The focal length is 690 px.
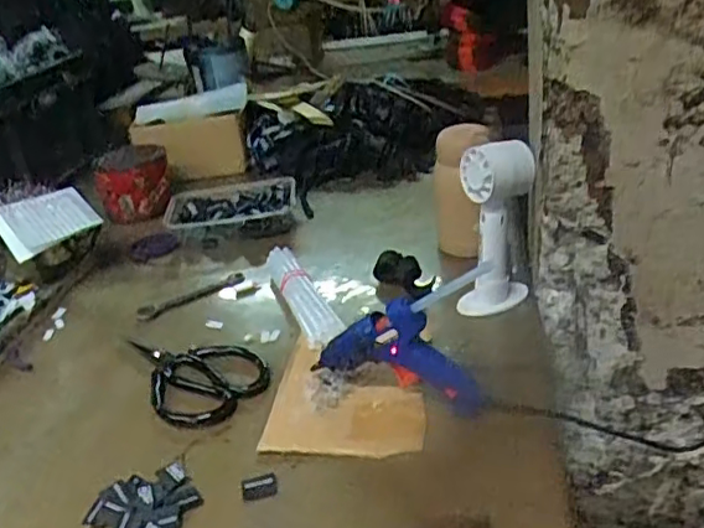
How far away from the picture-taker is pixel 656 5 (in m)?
0.468

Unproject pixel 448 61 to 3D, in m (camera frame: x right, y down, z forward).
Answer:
(0.188, -0.397, 1.358)

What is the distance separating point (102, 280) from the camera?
0.847 metres

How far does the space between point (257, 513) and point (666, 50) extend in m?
0.429

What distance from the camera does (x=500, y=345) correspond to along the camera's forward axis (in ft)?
2.374

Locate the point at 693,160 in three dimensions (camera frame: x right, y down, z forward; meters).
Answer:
(0.251, -0.076, 0.515)

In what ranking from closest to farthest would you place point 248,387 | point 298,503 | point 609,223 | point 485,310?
point 298,503 → point 609,223 → point 248,387 → point 485,310

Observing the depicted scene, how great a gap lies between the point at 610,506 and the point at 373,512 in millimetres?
326

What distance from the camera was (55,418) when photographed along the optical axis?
24.16 inches

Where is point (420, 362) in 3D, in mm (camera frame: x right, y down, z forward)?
(53, 76, 535)

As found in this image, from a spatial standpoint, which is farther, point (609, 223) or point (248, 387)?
point (248, 387)

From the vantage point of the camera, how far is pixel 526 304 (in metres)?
0.686

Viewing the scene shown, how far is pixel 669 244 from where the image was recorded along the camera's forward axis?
0.545 meters

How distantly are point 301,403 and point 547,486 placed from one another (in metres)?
0.207

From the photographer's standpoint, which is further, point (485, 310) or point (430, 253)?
point (430, 253)

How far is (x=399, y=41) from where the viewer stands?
5.077 feet

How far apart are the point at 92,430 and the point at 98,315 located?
0.671 feet

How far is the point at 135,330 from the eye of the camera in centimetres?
72.2

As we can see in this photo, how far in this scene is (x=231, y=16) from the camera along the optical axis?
1.848m

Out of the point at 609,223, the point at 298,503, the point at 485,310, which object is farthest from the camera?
the point at 485,310

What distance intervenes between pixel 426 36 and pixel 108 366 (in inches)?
45.16

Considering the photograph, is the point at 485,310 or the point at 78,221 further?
the point at 78,221

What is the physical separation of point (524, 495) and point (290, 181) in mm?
599
